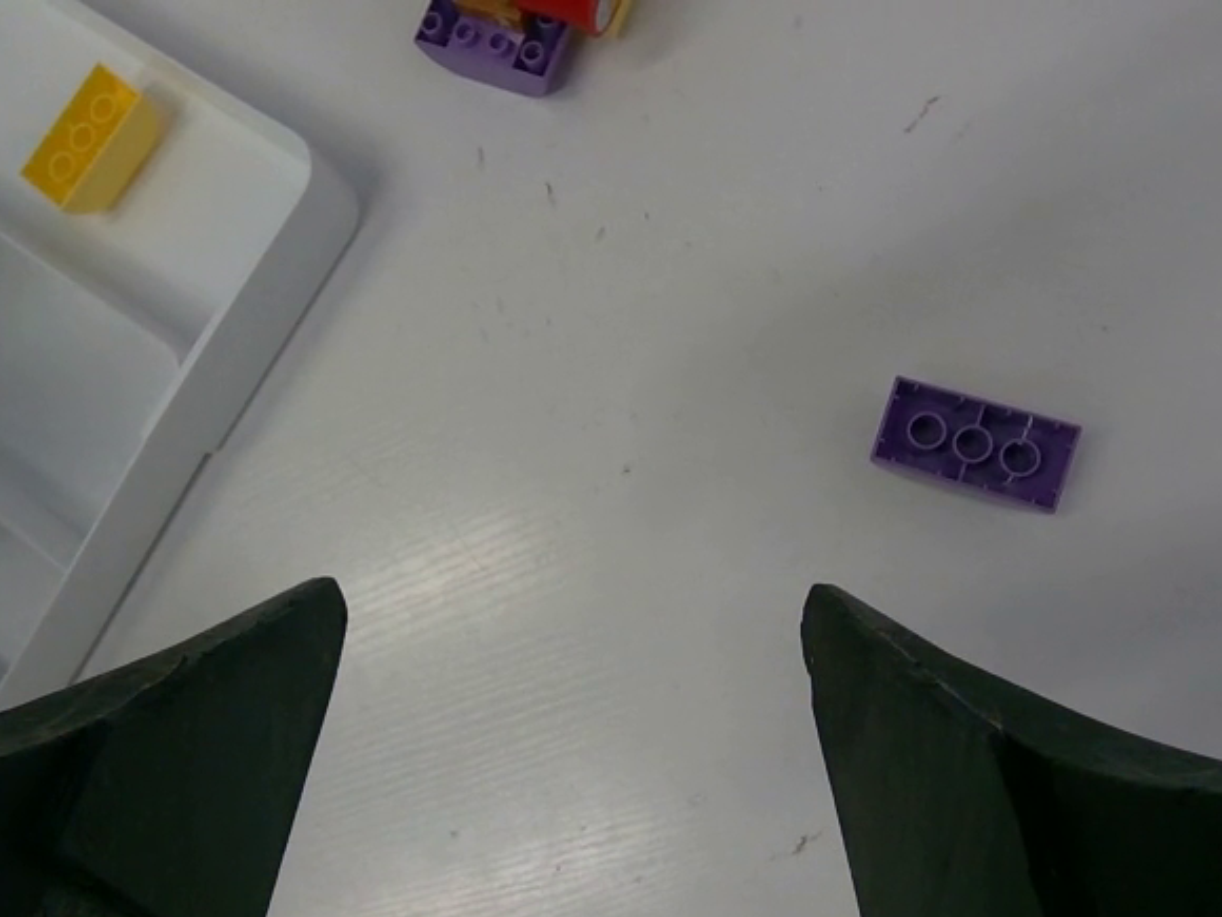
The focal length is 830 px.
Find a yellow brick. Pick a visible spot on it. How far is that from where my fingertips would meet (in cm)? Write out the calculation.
Where the fingertips would meet: at (569, 604), depth: about 14.9 cm
Yellow brick: at (106, 135), depth: about 36.7 cm
Forward = object depth - fingertip depth = 36.7 - 14.9 = 21.8 cm
Right of the fingertips: about -21.5 cm
Down from the fingertips: about -18.2 cm
Total distance = sqrt(forward^2 + right^2 + down^2) = sqrt(21.8^2 + (-21.5)^2 + (-18.2)^2) = 35.6 cm
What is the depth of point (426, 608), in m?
0.342
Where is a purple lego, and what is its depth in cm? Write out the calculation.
Pixel: (991, 447)
Edge pixels: (886, 417), (1067, 469)
Size in pixels = sqrt((1067 - 886)^2 + (469 - 417)^2) = 188 px
True size: about 6.2 cm
Distance = focal length * true size / size in pixels = 830 * 6.2 / 188 = 27.4 cm
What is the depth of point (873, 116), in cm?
32.4
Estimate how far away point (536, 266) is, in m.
0.346
